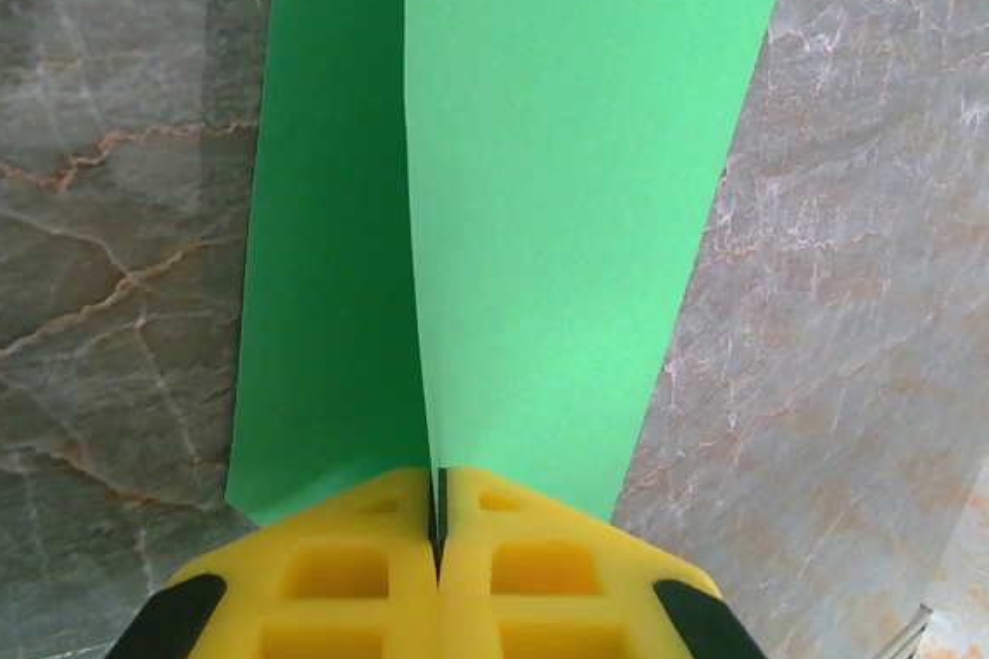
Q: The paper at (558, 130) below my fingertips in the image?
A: No.
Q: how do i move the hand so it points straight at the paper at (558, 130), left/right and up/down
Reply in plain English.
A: Shift it 1.8 centimeters right and 4.3 centimeters up.
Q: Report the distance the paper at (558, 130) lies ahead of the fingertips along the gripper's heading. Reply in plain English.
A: 3.3 centimeters more.
